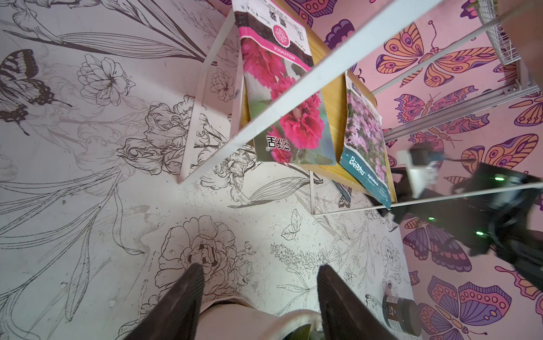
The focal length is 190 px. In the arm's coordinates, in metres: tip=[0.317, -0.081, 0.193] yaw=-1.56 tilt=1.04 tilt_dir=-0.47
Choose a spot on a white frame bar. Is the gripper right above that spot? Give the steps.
White frame bar: at (402, 12)
Going straight down, the gripper lands at: (168, 262)
Error right in the image ≈ -0.005 m, ignoring height (the point only appears right of the landing spot because of the viewpoint)
Error up in the image ≈ 0.077 m
Image right, in the arm's axes = (cos(yaw), sin(yaw)) = (cos(-1.56), sin(-1.56)) = (0.011, -1.000)
Image up, in the arm's axes = (-sin(yaw), cos(yaw)) = (1.000, 0.011)
Move = error right * image right + error up * image up = -0.005 * (0.011, -1.000) + 0.077 * (1.000, 0.011) = (0.077, 0.006) m
Target = tip + move = (0.317, -0.081) + (0.077, 0.006) = (0.394, -0.075) m
Distance to move = sqrt(0.077^2 + 0.006^2) = 0.077 m
Lined up (within 0.02 m)? 0.077 >= 0.02, so no
